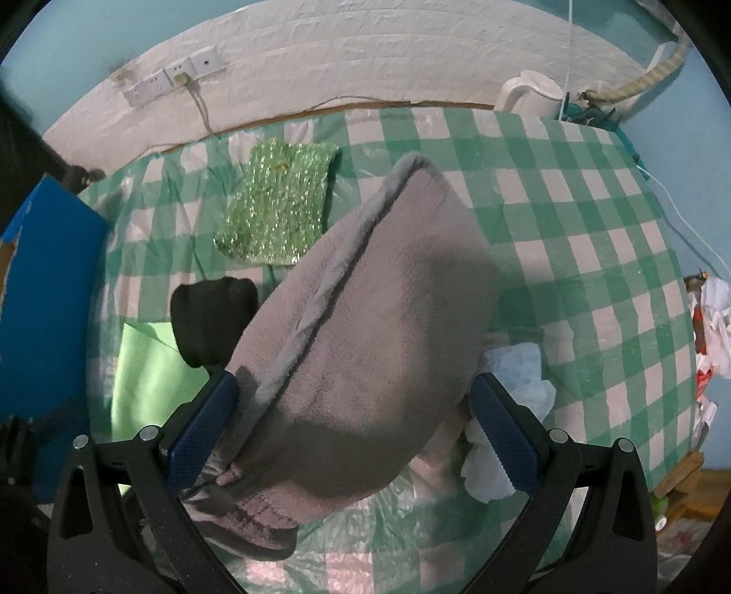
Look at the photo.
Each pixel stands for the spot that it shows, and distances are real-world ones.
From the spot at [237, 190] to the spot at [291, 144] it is 6 centimeters.
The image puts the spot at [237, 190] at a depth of 21 centimeters.
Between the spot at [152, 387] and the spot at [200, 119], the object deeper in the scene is the spot at [200, 119].
